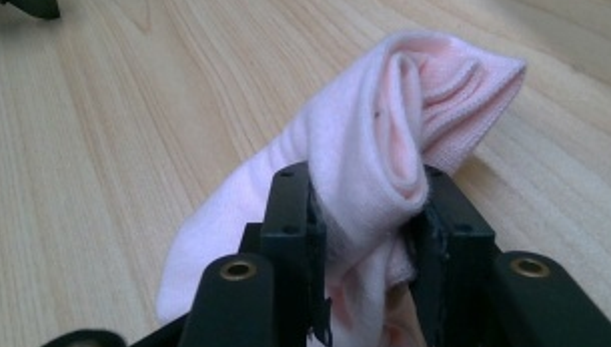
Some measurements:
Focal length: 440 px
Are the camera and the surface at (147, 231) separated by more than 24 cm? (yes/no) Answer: no
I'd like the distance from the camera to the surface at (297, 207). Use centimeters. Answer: 7.7 cm
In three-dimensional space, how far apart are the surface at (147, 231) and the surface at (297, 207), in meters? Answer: 0.087 m
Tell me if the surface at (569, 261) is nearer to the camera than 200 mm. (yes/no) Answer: yes
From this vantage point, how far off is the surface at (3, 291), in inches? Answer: 5.9 in
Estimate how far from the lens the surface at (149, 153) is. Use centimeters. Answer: 16.2 cm
